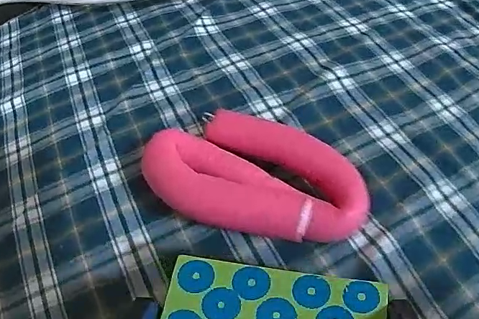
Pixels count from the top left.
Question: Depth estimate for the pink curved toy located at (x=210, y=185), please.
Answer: 14.2 cm

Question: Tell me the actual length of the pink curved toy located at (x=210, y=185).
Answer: 8.1 cm

